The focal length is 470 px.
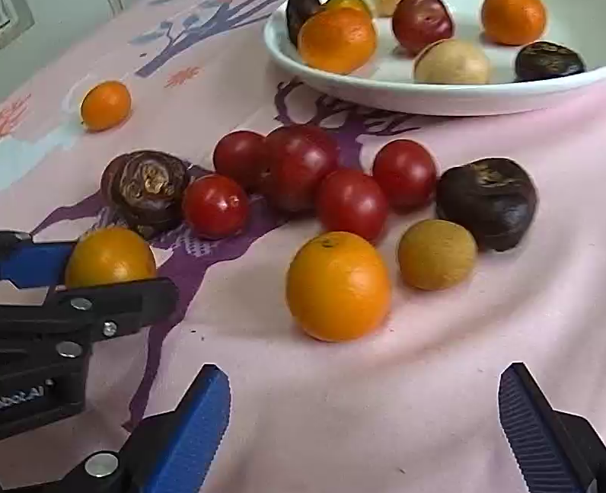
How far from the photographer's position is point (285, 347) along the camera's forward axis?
17.1 cm

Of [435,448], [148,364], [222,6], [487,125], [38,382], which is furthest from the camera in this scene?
[222,6]

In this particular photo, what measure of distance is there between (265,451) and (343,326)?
5.0cm

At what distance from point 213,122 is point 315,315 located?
0.182m

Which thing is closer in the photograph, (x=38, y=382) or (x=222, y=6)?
(x=38, y=382)

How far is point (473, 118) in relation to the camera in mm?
235

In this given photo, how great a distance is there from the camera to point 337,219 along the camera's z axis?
18.3cm

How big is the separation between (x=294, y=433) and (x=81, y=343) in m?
0.074

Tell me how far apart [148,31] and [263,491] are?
0.480 m

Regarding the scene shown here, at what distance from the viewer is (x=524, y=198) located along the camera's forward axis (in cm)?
16.9

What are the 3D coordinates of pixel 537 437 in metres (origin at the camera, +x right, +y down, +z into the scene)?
(0.048, 0.040, 0.082)

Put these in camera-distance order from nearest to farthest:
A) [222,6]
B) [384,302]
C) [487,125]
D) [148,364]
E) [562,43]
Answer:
[384,302]
[148,364]
[487,125]
[562,43]
[222,6]

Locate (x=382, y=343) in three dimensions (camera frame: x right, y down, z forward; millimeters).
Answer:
(28, 34, 163)

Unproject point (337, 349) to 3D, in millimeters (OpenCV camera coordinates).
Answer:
(12, 37, 166)

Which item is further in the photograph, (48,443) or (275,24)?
(275,24)

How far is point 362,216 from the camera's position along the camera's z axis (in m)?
0.181

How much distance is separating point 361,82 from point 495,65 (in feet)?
0.359

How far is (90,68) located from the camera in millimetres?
424

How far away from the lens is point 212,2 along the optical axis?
48.6 cm

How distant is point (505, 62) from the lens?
0.858 feet

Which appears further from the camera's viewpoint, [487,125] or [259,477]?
[487,125]

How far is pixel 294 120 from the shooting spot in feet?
0.888

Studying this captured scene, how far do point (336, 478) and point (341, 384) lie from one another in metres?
0.034
